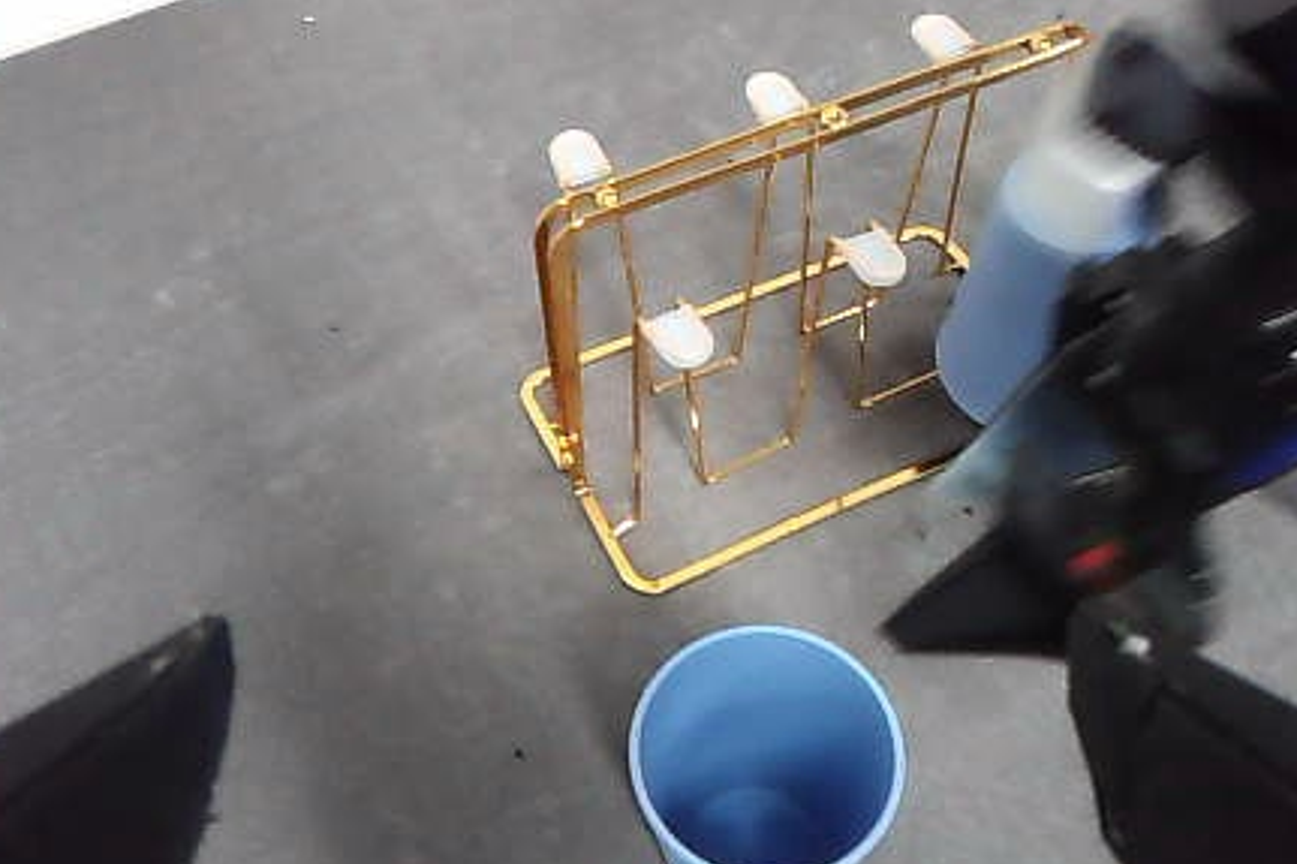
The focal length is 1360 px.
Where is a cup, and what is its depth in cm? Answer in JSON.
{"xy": [771, 775], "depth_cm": 50.1}
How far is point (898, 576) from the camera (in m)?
0.58
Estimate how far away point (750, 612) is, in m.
0.57
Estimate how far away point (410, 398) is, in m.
0.64
